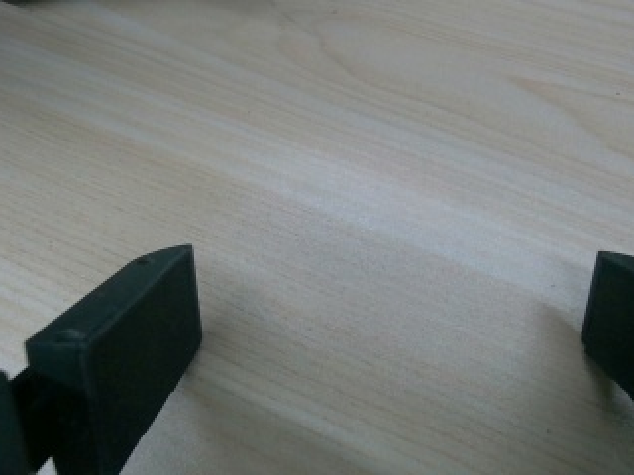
Compare the depth of point <54, 248> and point <597, 347>; which is closer to the camera?

Point <597, 347>.

camera to point <86, 163> distance pls

8.3 centimetres.

Which one is more distant from the lens: point <175, 119> or point <381, 369>?

Point <175, 119>.

